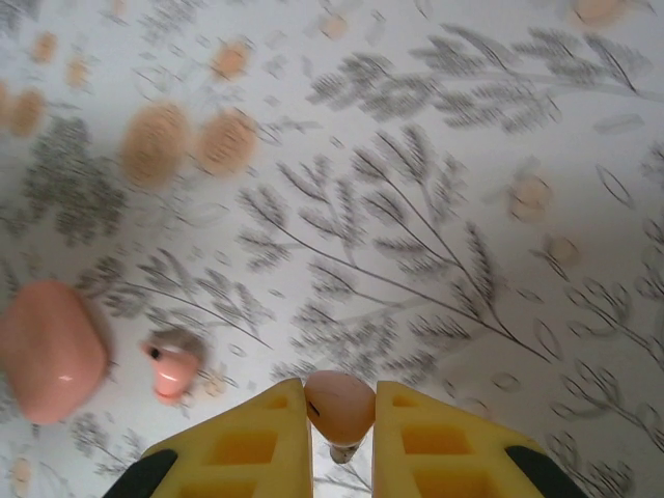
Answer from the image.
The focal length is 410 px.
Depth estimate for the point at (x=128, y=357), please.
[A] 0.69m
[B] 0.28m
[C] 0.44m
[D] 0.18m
[D]
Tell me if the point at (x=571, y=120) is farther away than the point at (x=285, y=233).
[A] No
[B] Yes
[A]
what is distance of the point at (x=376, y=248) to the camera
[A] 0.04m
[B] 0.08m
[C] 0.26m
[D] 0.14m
[D]
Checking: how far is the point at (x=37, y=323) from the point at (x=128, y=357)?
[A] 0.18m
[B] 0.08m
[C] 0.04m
[C]
